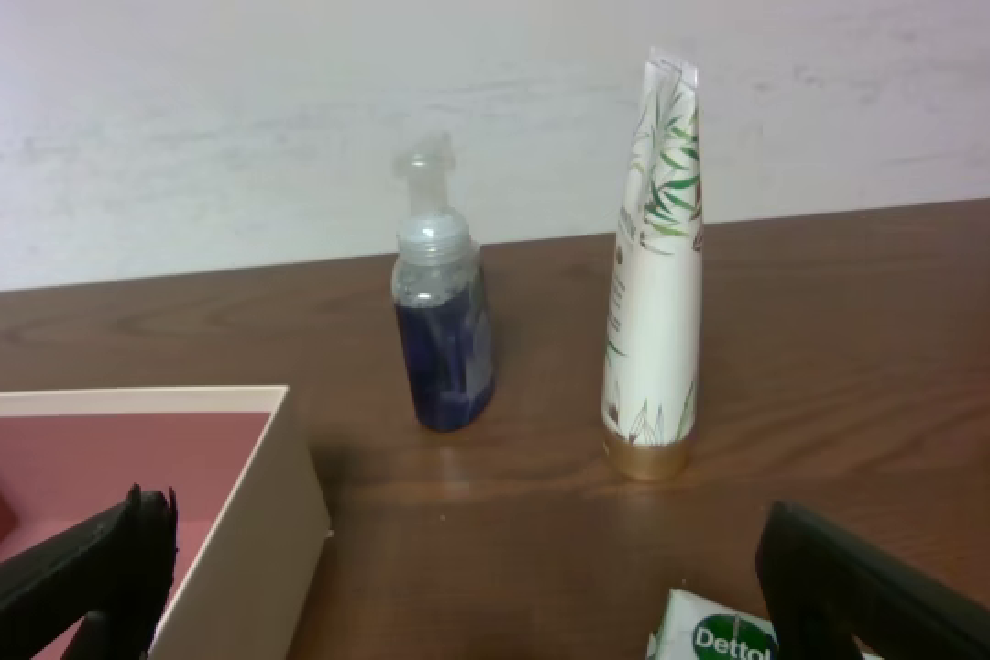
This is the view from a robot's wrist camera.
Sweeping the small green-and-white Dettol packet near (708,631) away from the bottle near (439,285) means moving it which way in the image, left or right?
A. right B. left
A. right
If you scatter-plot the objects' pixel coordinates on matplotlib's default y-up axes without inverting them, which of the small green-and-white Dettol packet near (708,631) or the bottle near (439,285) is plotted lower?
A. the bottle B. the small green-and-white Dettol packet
A. the bottle
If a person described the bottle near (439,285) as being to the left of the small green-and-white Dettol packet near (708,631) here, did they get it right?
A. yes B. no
A. yes
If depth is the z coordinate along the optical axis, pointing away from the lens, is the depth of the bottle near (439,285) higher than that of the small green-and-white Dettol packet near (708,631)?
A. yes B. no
A. yes
